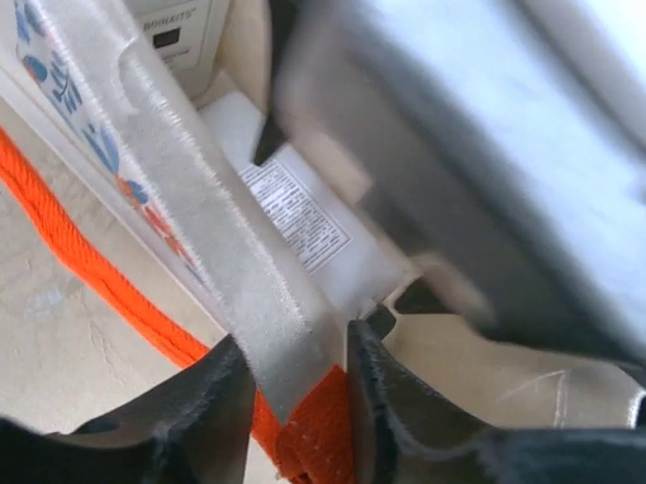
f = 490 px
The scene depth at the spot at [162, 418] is 77 millimetres.
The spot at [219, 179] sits 124 millimetres from the camera.
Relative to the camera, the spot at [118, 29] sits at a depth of 121 millimetres.
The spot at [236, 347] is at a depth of 117 millimetres.
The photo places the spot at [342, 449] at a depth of 122 millimetres.
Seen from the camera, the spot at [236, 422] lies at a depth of 102 millimetres.
